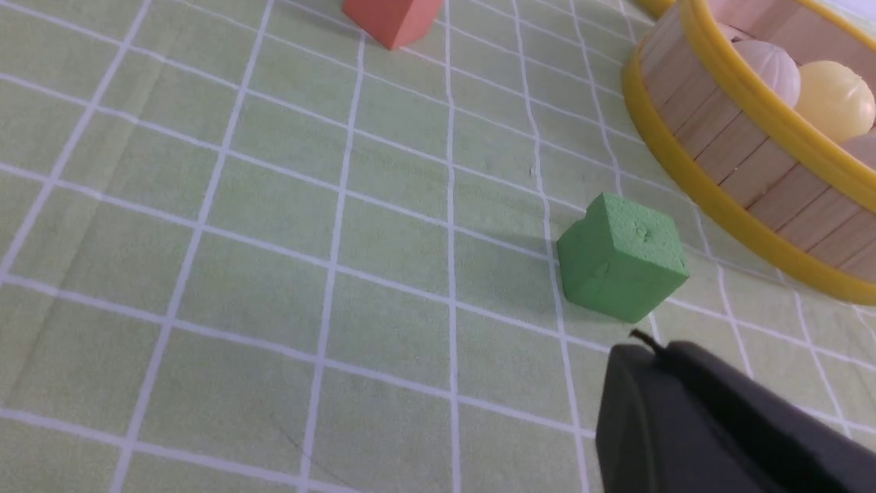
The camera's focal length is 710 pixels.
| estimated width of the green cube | 5 centimeters |
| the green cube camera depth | 27 centimeters |
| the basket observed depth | 36 centimeters |
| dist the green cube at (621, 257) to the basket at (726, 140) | 14 centimeters |
